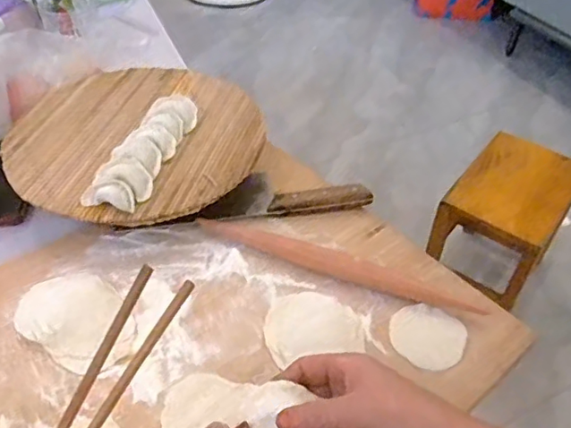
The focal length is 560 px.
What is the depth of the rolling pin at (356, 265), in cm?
59.0
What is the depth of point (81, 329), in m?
0.528
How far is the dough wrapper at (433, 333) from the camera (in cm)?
54.2
